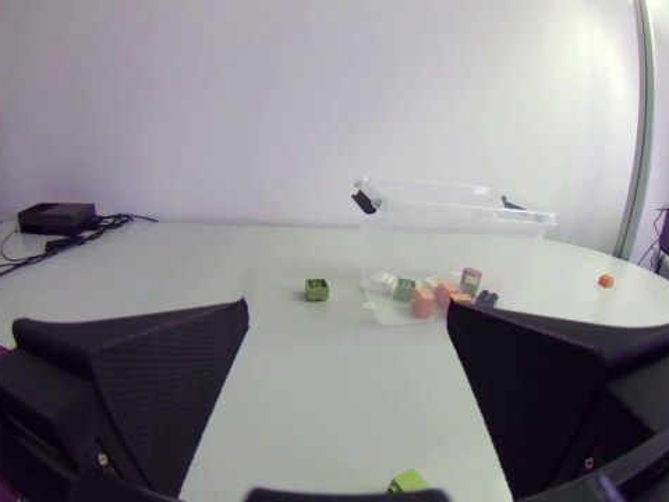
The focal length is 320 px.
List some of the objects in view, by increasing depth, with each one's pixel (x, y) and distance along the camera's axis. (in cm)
green cube: [410, 480], 16.8 cm
clear plastic bin: [427, 244], 38.3 cm
green cube: [404, 289], 40.4 cm
orange block: [421, 303], 41.2 cm
orange block: [443, 292], 41.2 cm
green cube: [315, 289], 45.9 cm

